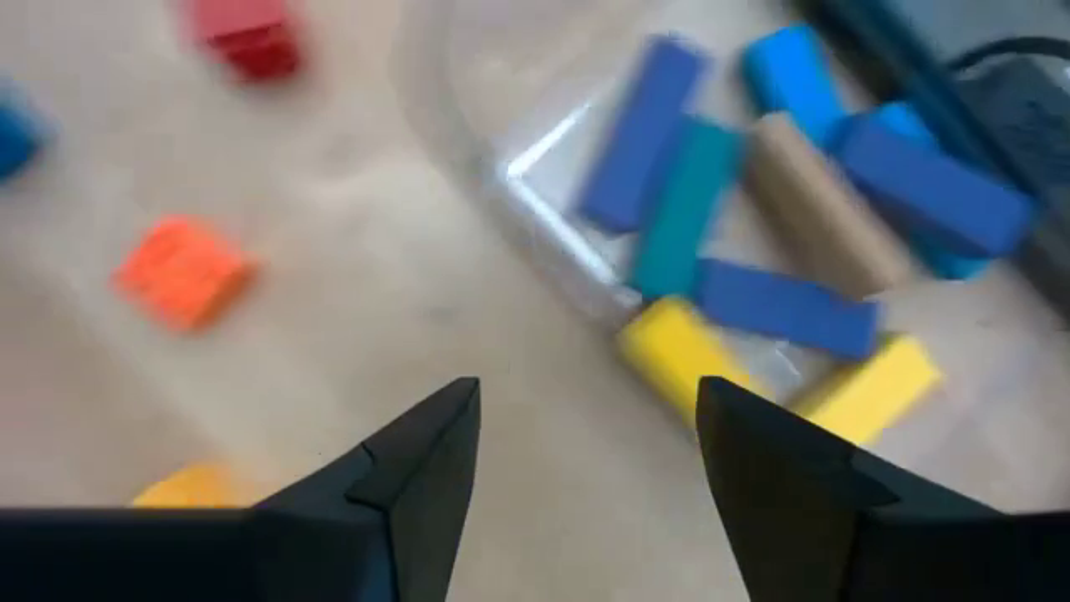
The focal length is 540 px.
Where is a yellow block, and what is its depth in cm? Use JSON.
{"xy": [866, 395], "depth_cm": 21.4}
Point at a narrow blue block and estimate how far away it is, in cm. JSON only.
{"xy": [652, 117], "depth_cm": 20.8}
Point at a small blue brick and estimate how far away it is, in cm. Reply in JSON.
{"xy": [786, 69], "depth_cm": 21.2}
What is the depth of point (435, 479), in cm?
7.5
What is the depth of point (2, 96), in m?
0.208
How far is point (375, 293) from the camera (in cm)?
21.9
